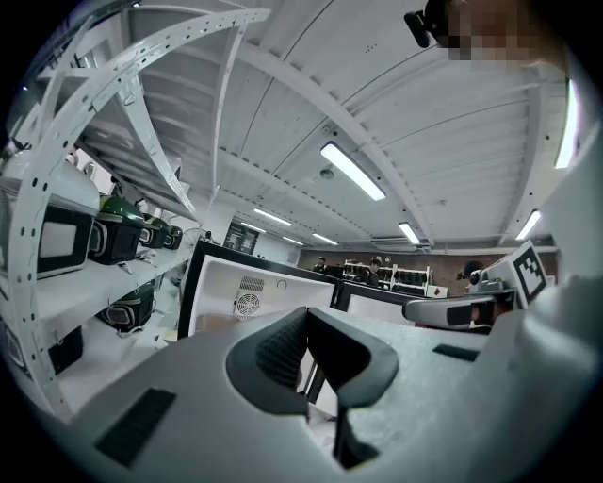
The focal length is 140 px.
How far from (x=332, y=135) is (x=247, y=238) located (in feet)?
13.692

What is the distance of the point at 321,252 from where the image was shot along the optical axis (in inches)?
217.67

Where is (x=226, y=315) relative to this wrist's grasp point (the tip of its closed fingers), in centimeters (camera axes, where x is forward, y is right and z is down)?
(31.5, -27.6, 21.3)

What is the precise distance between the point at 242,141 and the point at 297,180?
125.7 cm

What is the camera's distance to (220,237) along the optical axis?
4.508 metres

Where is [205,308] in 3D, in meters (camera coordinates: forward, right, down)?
(0.386, -0.321, 0.229)

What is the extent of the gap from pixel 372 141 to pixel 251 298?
76.77 inches

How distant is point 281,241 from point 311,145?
3.480 m

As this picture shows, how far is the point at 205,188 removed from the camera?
4.879 ft

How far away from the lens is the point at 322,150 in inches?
56.14

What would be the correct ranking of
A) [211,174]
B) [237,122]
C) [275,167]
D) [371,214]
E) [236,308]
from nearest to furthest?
1. [236,308]
2. [211,174]
3. [237,122]
4. [275,167]
5. [371,214]

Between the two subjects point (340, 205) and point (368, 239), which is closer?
point (340, 205)

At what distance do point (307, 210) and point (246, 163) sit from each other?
2017 mm

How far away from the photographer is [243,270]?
476mm

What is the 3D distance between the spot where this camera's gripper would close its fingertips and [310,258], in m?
5.396

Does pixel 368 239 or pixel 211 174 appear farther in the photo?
pixel 368 239

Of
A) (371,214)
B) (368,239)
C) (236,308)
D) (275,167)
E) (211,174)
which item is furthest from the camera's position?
(368,239)

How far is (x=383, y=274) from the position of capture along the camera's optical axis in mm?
4075

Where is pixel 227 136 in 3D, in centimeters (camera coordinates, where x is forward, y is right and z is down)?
(187.1, -125.2, -170.7)

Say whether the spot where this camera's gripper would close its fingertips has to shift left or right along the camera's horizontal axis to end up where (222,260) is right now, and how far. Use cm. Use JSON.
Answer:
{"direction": "left", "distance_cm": 16.7}

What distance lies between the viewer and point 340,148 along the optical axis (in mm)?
1376

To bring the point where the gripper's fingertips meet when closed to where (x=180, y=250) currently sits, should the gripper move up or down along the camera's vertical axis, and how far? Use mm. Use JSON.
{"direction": "down", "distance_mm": 79}

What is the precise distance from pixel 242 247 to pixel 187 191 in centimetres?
329.1

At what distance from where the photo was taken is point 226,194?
4.070 metres

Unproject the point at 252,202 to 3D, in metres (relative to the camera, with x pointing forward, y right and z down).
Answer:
(4.307, -1.641, -1.192)

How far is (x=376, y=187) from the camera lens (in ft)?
5.749
